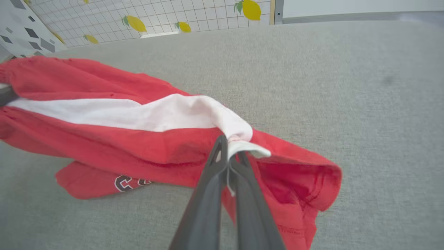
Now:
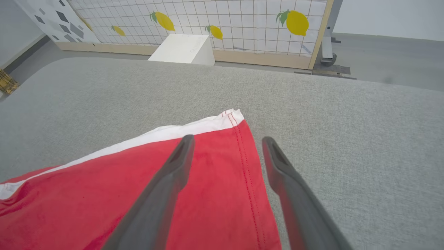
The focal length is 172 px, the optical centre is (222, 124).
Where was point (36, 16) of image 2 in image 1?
[2, 37]
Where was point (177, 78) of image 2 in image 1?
[161, 39]
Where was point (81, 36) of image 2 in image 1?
[52, 51]
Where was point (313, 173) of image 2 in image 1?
[267, 63]
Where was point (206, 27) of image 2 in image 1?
[176, 24]
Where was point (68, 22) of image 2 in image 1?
[38, 38]
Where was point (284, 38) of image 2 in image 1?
[243, 24]
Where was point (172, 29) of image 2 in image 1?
[144, 30]
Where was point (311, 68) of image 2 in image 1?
hidden
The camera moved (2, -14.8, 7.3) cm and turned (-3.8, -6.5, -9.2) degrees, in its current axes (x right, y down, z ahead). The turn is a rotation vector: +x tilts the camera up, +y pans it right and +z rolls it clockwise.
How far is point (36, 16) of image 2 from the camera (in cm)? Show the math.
Match in image 1: (2, 37)
Lens distortion: too large to triangulate
Depth ~ 103.0 cm
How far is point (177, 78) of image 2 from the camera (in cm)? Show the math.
Match in image 1: (161, 39)
Lens distortion: small
Corrected for the turn = (161, 39) rotated by (3.8, 6.5, 9.2) degrees = (195, 20)
Disparity in y = 20 - 78 = -58 px
Pixels from centre = 20 - 124 = -104 px
Depth = (focal length * move down - pixels from centre * move ahead) / disparity = (172 * (-14.8) - (-104) * 7.3) / (-58) = (-2545.6 - (-759.2)) / (-58) = -1786.4 / (-58) = 30.8 cm
